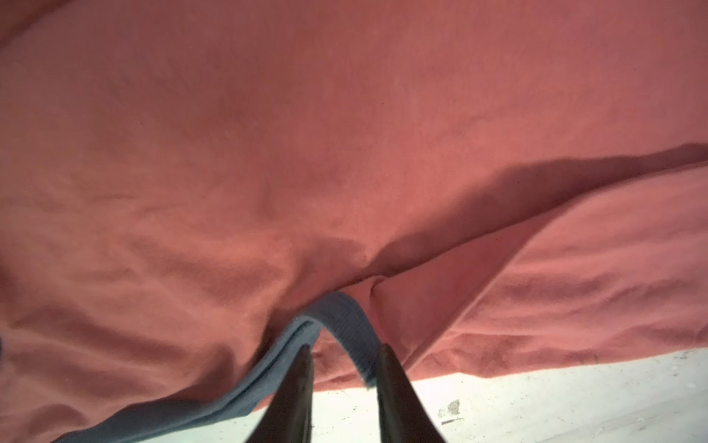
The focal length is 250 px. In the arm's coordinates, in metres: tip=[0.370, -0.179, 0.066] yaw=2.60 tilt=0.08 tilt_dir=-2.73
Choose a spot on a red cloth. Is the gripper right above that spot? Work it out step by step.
Red cloth: at (249, 155)
Where the gripper would land: (350, 359)
Error right in the image ≈ -0.040 m
Error up in the image ≈ 0.066 m
Image right, in the arm's axes = (cos(yaw), sin(yaw)) = (cos(2.60), sin(2.60)) = (-0.857, 0.516)
Image up, in the arm's axes = (-sin(yaw), cos(yaw)) = (-0.516, -0.857)
Move = error right * image right + error up * image up = -0.040 * (-0.857, 0.516) + 0.066 * (-0.516, -0.857) = (0.000, -0.077) m
New position = tip + move = (0.370, -0.179) + (0.000, -0.077) = (0.370, -0.256) m
Length of the move = sqrt(0.000^2 + (-0.077)^2) = 0.077 m
Lined up (within 0.02 m)? 0.077 >= 0.02, so no
